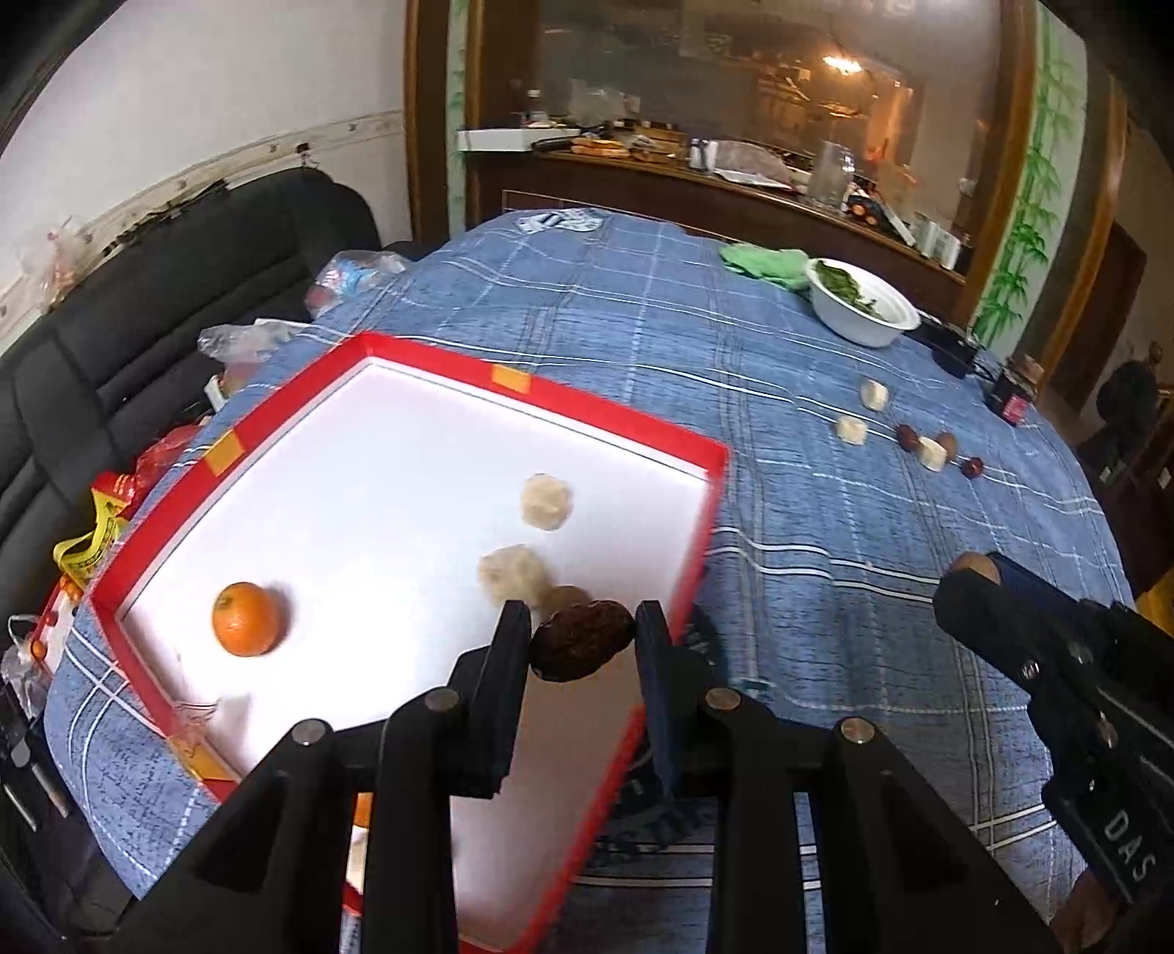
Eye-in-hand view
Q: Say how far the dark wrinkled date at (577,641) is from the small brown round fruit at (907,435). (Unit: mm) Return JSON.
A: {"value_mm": 328}
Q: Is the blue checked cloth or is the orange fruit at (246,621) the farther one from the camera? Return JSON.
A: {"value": "blue checked cloth"}
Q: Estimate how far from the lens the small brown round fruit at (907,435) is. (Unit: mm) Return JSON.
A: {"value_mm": 292}
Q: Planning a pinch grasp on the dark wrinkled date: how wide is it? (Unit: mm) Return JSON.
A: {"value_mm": 19}
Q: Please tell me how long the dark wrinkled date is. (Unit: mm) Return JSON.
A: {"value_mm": 29}
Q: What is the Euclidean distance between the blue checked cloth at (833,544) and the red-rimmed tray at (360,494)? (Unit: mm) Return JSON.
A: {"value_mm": 260}
